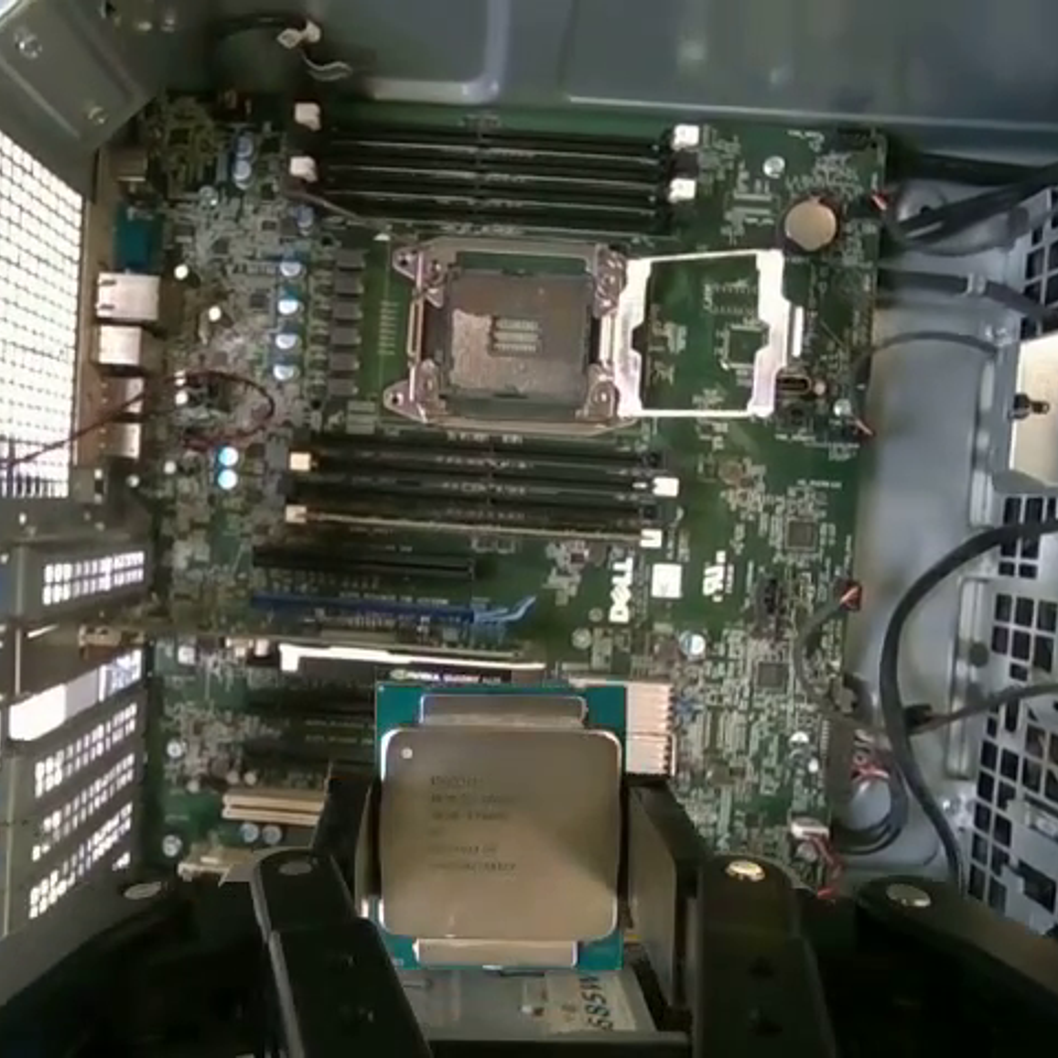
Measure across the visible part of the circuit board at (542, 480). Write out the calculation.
Physical span ~ 28.8 cm
Edges: (156, 479), (859, 481)
Span in pixels = sqrt((859 - 156)**2 + (481 - 479)**2) = 703 px
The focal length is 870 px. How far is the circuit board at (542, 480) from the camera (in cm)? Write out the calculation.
Distance from the camera = focal length * physical span / span in pixels = 870 * 28.8 / 703 = 35.6 cm
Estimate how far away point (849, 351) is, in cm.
35.2
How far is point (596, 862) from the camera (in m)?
0.16
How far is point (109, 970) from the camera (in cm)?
9.1
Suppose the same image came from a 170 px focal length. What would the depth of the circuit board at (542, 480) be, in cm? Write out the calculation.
Distance from the camera = focal length * physical span / span in pixels = 170 * 28.8 / 703 = 7.0 cm
